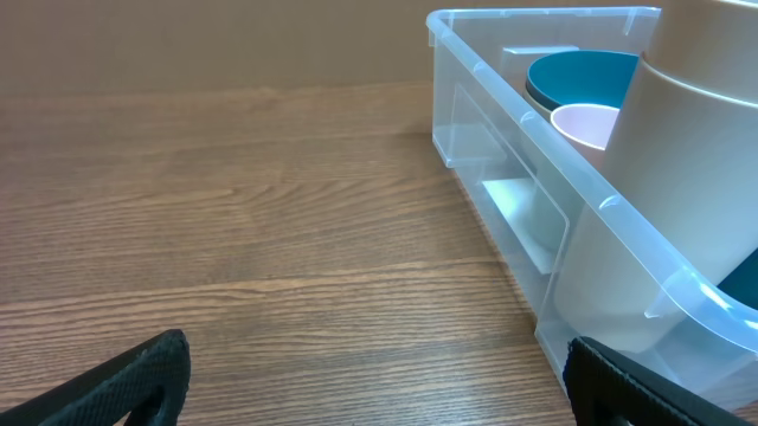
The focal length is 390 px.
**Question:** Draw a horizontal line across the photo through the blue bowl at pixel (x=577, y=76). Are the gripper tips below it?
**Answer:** Yes

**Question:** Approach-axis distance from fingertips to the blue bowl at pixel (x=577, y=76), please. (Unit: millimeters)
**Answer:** About 380 millimeters

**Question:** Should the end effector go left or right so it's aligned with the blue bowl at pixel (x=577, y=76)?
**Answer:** Right

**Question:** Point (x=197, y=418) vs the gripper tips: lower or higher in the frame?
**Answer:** Lower

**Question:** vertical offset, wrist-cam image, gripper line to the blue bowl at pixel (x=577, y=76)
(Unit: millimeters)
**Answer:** Up by 23 millimeters

